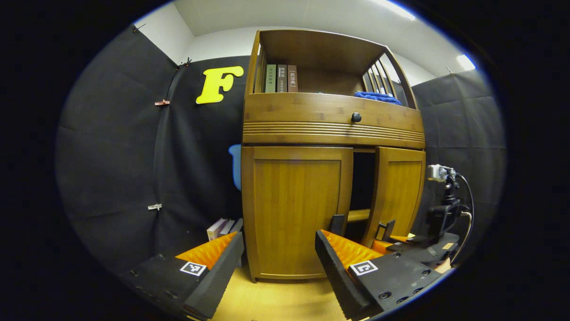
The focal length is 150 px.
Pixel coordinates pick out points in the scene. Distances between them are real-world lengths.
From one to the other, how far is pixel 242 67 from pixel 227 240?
1.011m

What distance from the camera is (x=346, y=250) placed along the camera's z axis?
9.6 cm

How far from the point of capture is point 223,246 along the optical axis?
0.345 feet

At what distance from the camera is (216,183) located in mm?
794

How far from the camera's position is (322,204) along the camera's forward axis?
365mm

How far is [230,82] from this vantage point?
75.5cm

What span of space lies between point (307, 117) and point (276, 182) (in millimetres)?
196

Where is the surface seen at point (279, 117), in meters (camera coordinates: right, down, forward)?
(-0.012, -0.119, 0.357)

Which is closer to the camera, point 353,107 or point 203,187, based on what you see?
point 353,107

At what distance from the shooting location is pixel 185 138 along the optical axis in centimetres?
72.8

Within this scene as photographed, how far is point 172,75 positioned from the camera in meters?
0.666

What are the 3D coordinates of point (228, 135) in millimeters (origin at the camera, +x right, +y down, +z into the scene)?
(-307, -154, 770)

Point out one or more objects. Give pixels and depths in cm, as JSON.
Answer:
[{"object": "drawer", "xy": [331, 119], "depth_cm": 35.5}, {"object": "round dark knob", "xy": [356, 117], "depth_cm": 33.2}]

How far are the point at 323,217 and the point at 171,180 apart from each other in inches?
33.61

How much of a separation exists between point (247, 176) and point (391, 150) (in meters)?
0.373

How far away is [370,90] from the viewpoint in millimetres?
704

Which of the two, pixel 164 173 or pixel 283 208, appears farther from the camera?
pixel 164 173
